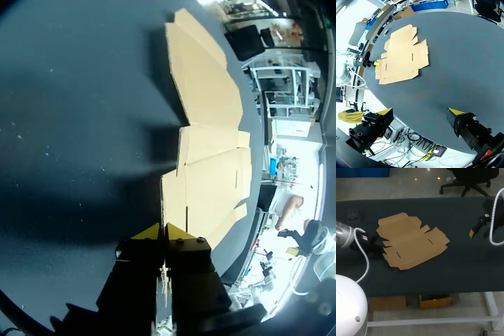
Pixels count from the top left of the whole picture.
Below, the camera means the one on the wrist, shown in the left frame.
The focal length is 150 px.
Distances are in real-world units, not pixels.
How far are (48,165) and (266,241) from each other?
4.85m

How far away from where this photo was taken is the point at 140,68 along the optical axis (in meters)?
0.10

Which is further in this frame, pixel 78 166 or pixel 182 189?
pixel 182 189

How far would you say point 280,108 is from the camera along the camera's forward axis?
2.61 m

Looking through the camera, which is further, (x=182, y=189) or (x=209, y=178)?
(x=209, y=178)

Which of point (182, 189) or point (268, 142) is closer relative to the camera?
point (182, 189)

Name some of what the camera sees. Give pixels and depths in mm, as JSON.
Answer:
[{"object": "box", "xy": [210, 175], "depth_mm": 188}]

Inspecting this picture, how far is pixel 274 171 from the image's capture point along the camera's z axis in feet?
5.56

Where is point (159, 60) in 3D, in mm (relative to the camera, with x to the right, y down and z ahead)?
(-7, -104, 114)

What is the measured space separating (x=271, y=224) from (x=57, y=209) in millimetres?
4718

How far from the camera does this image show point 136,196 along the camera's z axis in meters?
0.11

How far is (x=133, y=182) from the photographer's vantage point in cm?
10.6

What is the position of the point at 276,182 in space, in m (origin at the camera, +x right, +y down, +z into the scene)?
(3.285, 0.399, 3.542)

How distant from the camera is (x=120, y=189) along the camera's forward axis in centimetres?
9.8

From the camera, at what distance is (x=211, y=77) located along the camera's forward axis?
0.582ft

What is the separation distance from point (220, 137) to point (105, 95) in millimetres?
167

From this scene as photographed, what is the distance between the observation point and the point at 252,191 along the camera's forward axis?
500 millimetres

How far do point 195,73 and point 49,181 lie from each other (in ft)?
0.58
